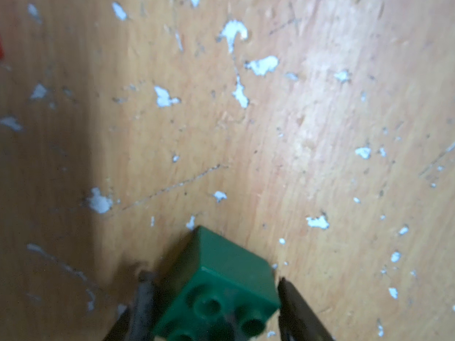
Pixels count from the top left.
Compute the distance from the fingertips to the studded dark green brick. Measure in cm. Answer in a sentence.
It measures 1.7 centimetres.

